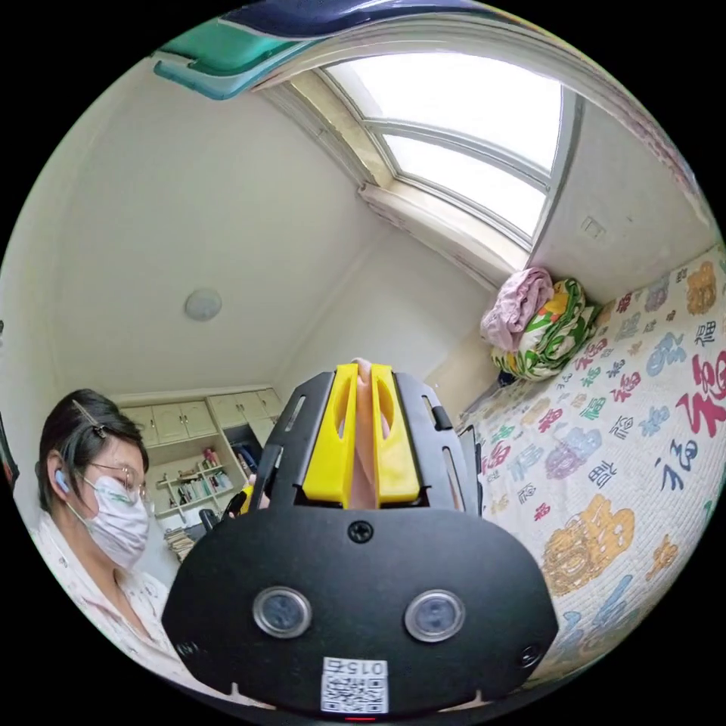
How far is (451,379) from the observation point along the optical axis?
11.999 feet

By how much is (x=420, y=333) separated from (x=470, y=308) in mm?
1024

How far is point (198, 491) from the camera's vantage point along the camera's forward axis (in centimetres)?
323.5

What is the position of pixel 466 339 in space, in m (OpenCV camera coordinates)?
(1.801, -0.607, 3.515)

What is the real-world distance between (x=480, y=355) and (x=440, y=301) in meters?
1.23

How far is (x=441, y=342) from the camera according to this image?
3742 millimetres

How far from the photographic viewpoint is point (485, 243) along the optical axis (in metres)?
2.23

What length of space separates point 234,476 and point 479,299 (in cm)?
599.3

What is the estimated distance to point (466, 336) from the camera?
3518 millimetres

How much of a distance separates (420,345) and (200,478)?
17.808 feet

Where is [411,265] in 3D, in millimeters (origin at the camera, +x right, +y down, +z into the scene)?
(921, -2133, 3882)

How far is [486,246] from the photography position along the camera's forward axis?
2.22 meters

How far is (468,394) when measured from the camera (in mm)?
3481

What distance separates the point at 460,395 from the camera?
11.673 feet

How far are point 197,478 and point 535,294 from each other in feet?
20.82

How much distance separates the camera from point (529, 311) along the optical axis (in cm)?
161.9

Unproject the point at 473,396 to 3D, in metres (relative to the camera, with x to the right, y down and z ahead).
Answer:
(1.890, 0.404, 3.436)
